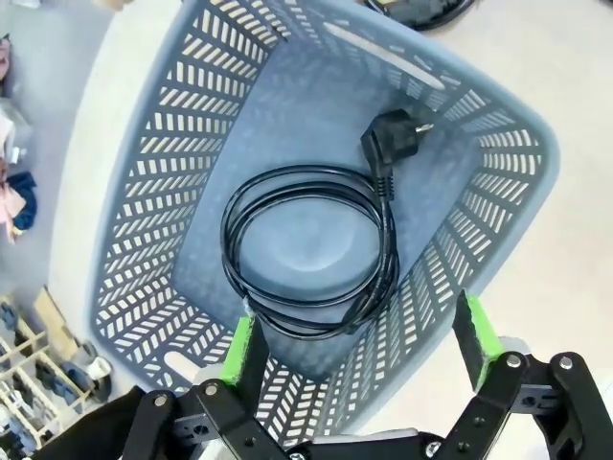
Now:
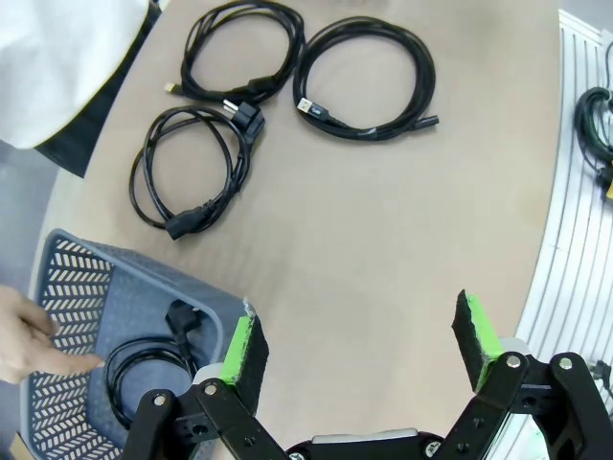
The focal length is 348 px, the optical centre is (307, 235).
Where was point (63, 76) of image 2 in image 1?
out of view
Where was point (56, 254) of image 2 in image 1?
[204, 11]
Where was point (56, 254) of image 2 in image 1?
[206, 11]
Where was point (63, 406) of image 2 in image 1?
[146, 266]
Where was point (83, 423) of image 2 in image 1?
[167, 288]
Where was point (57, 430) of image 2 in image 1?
[131, 303]
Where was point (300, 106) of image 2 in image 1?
out of view
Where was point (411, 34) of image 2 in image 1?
out of view
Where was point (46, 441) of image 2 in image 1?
[114, 321]
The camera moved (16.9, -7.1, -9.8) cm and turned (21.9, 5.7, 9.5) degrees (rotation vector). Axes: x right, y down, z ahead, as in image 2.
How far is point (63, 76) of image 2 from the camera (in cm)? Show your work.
Same point in image 1: out of view, so can't triangulate
Estimated depth: about 36.5 cm
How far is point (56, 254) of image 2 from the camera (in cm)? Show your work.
Same point in image 1: (206, 11)
Lens distortion: too large to triangulate
Estimated depth: about 30.0 cm
